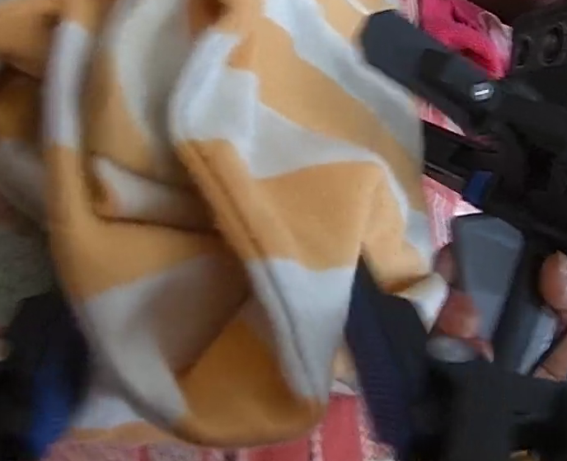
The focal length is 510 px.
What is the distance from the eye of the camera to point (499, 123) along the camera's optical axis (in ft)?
0.421

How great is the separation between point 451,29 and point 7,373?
44.3 cm

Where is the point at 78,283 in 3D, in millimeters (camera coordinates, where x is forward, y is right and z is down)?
(85, -36, 10)

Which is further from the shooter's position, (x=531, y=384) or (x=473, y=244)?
(x=473, y=244)

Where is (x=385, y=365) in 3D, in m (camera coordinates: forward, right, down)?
(0.089, 0.019, 0.025)

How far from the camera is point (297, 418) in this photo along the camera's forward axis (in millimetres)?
97

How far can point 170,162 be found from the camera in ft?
0.311

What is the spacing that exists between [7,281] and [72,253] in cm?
2.5

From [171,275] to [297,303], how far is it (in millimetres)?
24

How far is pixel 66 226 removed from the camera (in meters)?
0.085

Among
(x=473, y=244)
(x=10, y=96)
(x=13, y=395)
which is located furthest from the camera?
(x=473, y=244)

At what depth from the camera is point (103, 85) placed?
89 millimetres

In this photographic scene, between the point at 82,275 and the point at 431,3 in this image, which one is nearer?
the point at 82,275

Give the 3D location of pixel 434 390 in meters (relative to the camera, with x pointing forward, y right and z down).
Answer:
(0.083, 0.027, 0.028)

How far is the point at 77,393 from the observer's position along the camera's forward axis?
0.086m

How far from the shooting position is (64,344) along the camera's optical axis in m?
0.086

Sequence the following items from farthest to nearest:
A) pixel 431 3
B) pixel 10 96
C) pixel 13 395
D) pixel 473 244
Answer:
1. pixel 431 3
2. pixel 473 244
3. pixel 10 96
4. pixel 13 395

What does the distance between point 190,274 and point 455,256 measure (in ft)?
0.451

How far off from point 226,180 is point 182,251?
1.6 cm

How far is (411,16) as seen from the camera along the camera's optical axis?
38.8cm

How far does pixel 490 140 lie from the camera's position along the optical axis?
136mm

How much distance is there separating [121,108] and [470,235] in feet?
0.521

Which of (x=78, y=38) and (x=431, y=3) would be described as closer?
(x=78, y=38)
